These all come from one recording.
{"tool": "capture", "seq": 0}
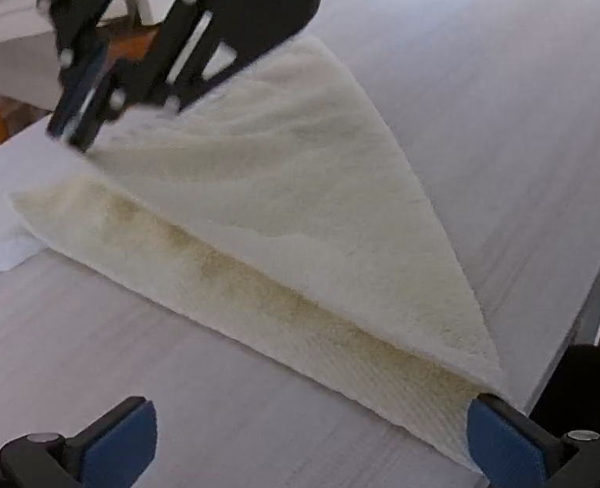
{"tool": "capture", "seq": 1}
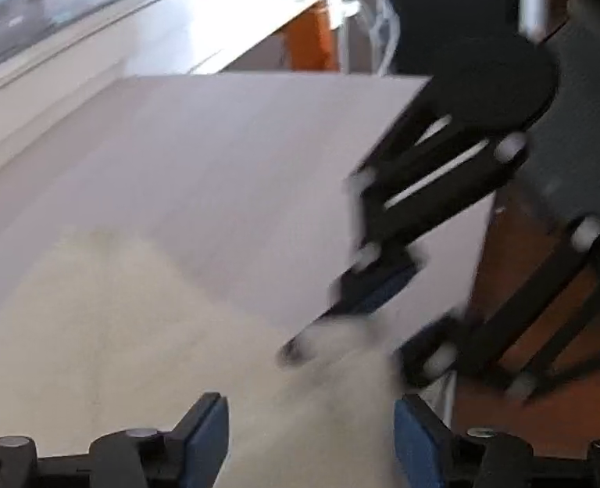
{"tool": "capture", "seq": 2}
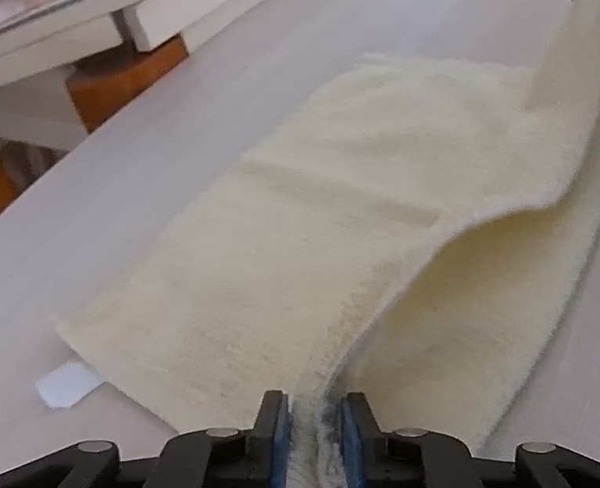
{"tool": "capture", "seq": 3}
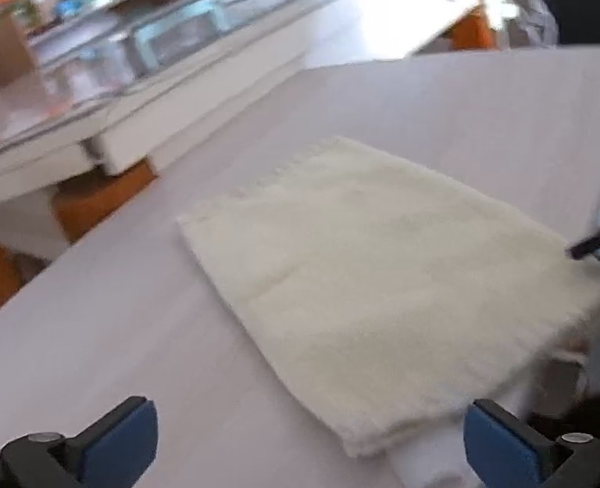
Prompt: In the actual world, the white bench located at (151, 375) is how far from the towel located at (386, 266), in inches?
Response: ~5.2 inches

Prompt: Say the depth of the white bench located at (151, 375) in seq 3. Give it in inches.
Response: ~11.2 inches

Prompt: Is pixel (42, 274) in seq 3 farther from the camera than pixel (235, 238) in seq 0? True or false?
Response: true

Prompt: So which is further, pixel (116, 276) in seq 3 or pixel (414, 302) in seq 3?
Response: pixel (116, 276) in seq 3

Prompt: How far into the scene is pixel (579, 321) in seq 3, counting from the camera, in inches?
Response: ~8.6 inches

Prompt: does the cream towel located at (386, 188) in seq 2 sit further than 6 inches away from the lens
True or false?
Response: true

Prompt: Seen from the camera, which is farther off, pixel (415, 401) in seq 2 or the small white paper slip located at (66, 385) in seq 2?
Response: the small white paper slip located at (66, 385) in seq 2

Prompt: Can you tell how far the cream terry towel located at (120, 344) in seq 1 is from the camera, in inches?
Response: ~10.4 inches

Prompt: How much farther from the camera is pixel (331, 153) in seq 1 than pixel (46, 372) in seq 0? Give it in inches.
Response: 7.6 inches

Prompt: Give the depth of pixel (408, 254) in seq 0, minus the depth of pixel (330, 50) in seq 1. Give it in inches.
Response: -36.0 inches

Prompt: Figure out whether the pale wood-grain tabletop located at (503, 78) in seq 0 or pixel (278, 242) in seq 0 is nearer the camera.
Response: pixel (278, 242) in seq 0

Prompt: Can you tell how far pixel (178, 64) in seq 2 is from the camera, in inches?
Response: ~18.7 inches

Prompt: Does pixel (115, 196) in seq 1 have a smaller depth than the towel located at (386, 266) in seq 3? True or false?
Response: false

